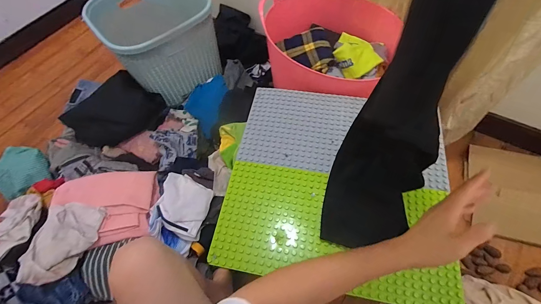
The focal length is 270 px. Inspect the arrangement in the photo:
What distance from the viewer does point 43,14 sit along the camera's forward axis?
4.938 ft

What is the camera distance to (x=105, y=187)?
2.694ft

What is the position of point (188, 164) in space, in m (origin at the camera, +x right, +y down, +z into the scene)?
(-0.295, 0.044, 0.963)

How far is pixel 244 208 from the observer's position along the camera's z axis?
630 millimetres

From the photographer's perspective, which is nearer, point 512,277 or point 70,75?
point 512,277

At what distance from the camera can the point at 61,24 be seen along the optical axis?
1.54 metres

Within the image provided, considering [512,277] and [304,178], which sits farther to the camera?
[512,277]

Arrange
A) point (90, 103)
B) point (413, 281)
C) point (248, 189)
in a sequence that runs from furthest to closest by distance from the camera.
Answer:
1. point (90, 103)
2. point (248, 189)
3. point (413, 281)

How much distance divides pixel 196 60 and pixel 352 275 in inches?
36.76

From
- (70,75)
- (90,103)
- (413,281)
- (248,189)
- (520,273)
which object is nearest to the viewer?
(413,281)

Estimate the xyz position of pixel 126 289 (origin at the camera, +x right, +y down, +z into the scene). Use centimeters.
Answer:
(-24.3, 23.2, 44.9)

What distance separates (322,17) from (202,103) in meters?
0.53

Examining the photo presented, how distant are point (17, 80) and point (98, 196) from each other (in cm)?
106.9

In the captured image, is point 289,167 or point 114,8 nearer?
point 289,167

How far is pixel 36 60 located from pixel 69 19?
33.8 centimetres

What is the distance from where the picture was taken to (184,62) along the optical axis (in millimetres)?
1014

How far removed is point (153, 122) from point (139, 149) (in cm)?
16.4

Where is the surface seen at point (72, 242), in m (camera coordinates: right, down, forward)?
(-0.527, 0.240, 0.708)

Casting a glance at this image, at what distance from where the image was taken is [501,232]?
2.871 ft

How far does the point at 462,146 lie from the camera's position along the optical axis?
990mm

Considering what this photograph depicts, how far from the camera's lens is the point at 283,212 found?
61.8 cm

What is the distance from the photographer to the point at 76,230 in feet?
2.42

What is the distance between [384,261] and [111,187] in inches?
31.20
